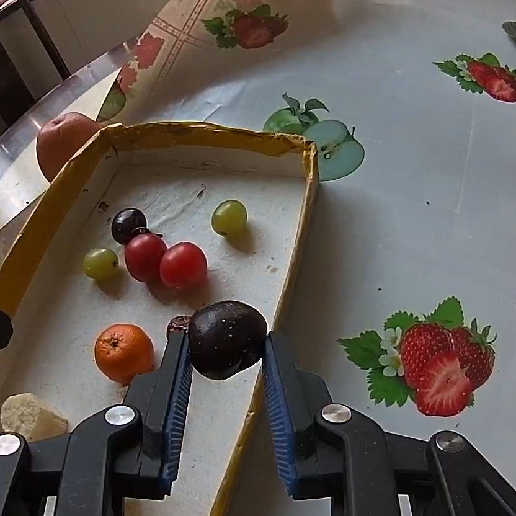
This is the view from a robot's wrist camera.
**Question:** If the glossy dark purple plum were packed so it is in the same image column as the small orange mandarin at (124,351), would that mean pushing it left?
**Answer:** yes

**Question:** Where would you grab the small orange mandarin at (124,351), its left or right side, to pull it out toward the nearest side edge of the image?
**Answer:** left

